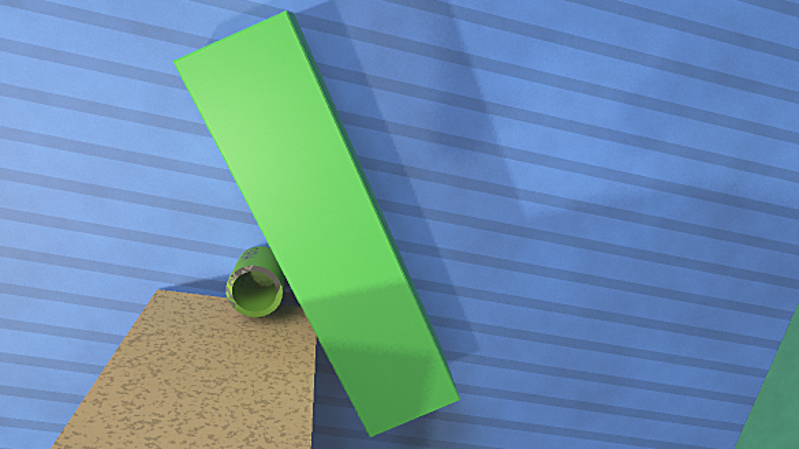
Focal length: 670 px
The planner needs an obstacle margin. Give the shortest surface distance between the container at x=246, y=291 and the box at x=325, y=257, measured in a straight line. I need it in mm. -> around 10 mm
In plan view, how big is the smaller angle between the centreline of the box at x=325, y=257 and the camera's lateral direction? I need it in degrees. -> around 67°
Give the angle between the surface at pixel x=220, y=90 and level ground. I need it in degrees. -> around 0°
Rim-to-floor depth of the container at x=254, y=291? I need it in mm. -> around 35 mm
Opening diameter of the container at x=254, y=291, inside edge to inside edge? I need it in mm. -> around 24 mm
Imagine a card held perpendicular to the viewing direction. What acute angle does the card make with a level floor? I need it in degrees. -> around 16°
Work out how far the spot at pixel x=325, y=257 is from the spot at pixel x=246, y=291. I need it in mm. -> around 81 mm
